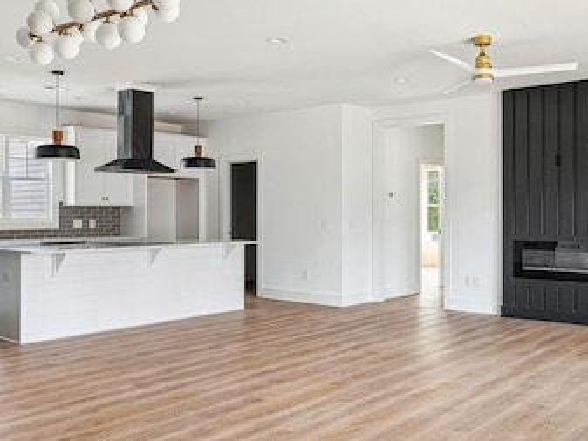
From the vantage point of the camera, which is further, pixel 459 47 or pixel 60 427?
pixel 459 47

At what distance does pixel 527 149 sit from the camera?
732cm

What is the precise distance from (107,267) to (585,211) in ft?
16.4

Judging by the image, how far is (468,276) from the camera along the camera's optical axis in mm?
7917

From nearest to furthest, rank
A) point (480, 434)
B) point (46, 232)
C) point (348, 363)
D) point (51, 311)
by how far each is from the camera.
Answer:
1. point (480, 434)
2. point (348, 363)
3. point (51, 311)
4. point (46, 232)

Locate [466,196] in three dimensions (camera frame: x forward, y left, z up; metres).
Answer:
(7.90, -2.07, 0.29)

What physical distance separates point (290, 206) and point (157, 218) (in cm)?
221

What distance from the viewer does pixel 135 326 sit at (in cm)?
710

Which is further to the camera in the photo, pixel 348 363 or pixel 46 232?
pixel 46 232

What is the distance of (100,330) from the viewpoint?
685 centimetres

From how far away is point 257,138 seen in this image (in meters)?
9.56

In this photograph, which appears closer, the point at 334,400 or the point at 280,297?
the point at 334,400

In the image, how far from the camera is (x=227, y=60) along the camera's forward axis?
20.0 ft

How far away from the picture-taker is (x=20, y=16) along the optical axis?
4.84 meters

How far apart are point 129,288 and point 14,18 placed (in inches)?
123

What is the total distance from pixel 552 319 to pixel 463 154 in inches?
85.8

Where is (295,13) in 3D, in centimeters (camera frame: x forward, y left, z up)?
(462, -2, 144)

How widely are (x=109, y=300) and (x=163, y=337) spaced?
81cm

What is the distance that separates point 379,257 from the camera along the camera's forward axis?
8.99 meters

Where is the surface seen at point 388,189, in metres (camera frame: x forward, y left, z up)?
(9.09, -1.30, 0.43)

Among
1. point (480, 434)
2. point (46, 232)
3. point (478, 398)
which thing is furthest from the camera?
point (46, 232)

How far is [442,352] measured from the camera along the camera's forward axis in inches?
223

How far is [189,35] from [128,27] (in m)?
2.46
